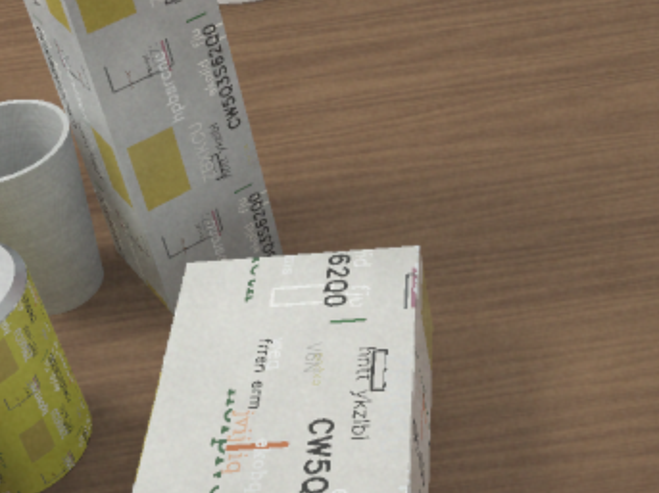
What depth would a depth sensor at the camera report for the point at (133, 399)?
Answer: around 26.4 inches
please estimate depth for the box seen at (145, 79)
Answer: around 24.5 inches
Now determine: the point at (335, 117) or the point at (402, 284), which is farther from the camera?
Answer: the point at (335, 117)
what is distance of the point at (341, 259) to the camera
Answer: around 24.9 inches
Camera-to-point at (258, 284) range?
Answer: around 24.8 inches
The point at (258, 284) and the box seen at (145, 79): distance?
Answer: around 4.4 inches
